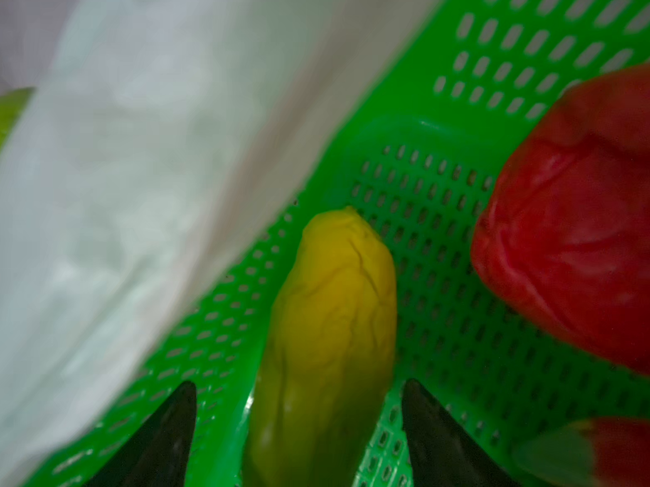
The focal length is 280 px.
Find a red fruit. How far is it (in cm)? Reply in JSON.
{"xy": [597, 231], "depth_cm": 6.4}
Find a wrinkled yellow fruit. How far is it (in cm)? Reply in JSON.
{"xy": [332, 317], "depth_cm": 10.1}
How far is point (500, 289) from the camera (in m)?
0.088
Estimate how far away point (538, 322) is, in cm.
8.0
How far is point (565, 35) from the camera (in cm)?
8.0
